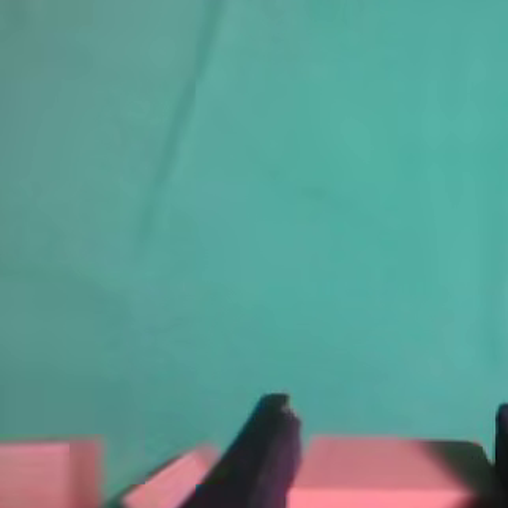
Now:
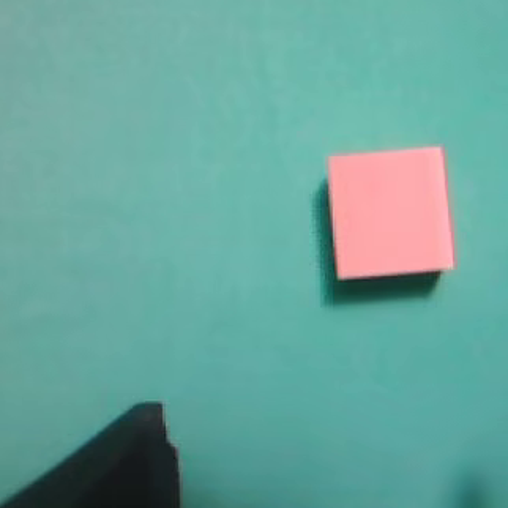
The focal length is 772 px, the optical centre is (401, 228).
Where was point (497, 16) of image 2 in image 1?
out of view
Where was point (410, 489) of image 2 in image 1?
out of view
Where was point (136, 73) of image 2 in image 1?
out of view
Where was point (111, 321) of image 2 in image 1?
out of view
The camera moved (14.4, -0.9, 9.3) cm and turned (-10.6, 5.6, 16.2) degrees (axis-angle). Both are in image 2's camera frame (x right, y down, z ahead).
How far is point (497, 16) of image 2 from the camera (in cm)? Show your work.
Same point in image 1: out of view, so can't triangulate
Depth by eye ~ 22.1 cm
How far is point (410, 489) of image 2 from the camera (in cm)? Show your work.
Same point in image 1: out of view, so can't triangulate
Depth by eye ~ 21.8 cm
